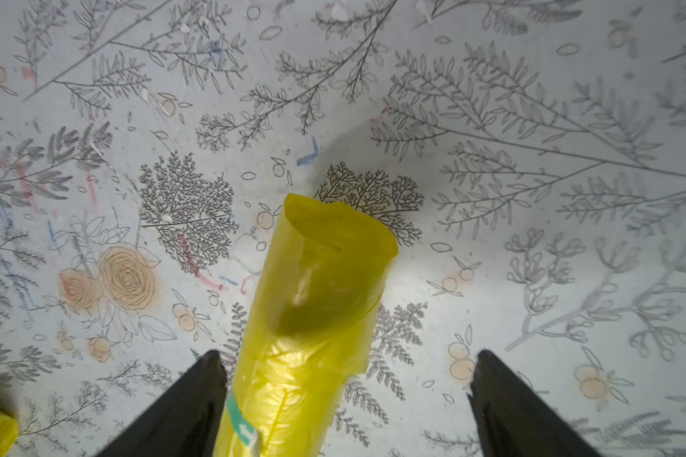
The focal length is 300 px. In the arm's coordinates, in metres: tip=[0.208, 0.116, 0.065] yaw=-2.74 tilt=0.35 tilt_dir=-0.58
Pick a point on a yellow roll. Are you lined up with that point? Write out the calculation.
Yellow roll: at (318, 299)
Going straight down, the gripper lands at: (358, 335)
Error right in the image ≈ -0.012 m
Error up in the image ≈ 0.017 m
Image right, in the arm's axes = (cos(yaw), sin(yaw)) = (cos(-2.74), sin(-2.74)) = (-0.920, -0.391)
Image up, in the arm's axes = (-sin(yaw), cos(yaw)) = (0.391, -0.920)
Move = error right × image right + error up × image up = -0.012 × (-0.920, -0.391) + 0.017 × (0.391, -0.920) = (0.018, -0.011) m
New position = tip + move = (0.208, 0.116) + (0.018, -0.011) = (0.226, 0.105) m
Distance to move = √(0.018² + (-0.011)²) = 0.021 m
Lined up (within 0.02 m)? 0.021 ≥ 0.02, so no
